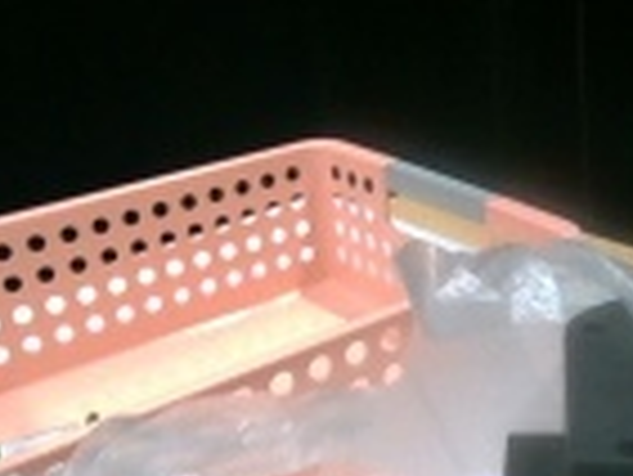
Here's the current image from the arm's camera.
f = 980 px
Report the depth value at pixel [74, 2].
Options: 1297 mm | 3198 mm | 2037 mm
1297 mm
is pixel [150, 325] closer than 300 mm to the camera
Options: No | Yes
No
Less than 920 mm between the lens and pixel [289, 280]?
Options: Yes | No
Yes
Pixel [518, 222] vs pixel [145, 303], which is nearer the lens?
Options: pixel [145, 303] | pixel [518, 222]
pixel [518, 222]
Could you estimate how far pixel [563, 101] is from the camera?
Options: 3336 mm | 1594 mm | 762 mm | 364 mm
1594 mm
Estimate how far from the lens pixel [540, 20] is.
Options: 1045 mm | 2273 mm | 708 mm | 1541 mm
1541 mm
